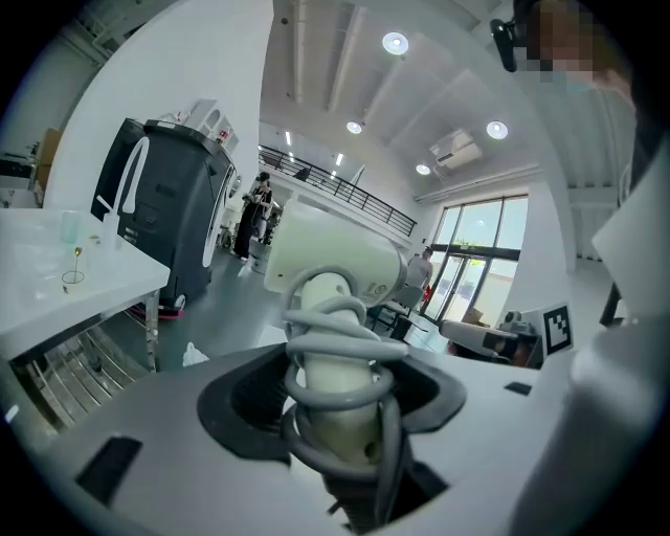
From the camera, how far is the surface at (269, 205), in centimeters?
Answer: Its depth is about 244.7 centimeters.
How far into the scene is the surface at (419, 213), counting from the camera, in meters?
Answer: Roughly 6.952 meters from the viewpoint.
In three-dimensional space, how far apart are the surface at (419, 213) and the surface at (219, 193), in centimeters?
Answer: Roughly 812.5 centimeters.
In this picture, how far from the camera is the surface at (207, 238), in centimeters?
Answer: 89.4 centimeters, roughly.
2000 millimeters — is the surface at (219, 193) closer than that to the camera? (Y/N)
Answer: Y.
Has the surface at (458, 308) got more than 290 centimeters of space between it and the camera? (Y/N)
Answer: Y.
